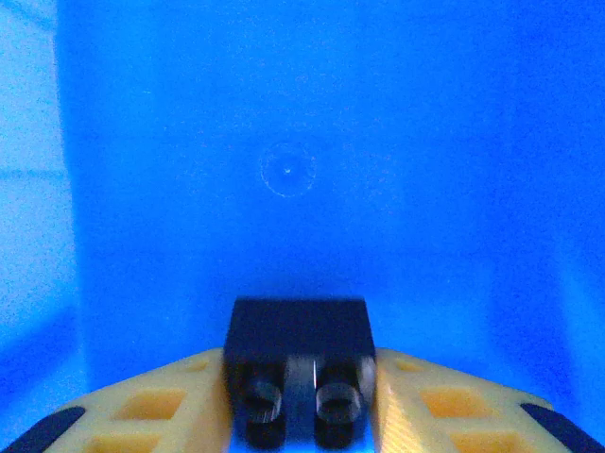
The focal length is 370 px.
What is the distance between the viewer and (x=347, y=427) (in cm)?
8.0

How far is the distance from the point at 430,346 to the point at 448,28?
0.304 ft

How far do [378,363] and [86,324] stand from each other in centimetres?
8.7

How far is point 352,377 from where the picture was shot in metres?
0.078

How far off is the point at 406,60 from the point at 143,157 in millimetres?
78

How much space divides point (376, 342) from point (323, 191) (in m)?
0.049

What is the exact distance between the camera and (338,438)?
0.080 m

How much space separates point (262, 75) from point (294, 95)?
0.034 feet

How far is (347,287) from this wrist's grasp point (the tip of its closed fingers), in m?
0.029

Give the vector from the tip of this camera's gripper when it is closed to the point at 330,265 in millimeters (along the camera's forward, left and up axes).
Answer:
(17, -9, 24)

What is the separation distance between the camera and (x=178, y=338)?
4.42 inches

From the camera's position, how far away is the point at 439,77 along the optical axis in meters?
0.103

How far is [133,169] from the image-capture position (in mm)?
105

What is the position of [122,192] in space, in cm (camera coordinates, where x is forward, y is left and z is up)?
(10.5, 5.0, 1.0)

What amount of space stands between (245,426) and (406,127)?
8.7 centimetres

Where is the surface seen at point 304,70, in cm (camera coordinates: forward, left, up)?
(10.2, -0.2, 4.3)

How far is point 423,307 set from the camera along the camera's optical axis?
11.3cm

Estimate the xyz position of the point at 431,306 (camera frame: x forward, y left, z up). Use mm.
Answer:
(113, -41, -24)

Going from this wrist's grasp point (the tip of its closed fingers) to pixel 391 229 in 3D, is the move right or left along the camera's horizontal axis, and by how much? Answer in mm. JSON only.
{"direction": "right", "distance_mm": 27}

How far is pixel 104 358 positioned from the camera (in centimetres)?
11.3

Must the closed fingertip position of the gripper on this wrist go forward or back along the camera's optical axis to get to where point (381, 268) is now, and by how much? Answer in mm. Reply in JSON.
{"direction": "forward", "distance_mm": 18}

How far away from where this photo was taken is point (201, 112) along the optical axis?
103mm
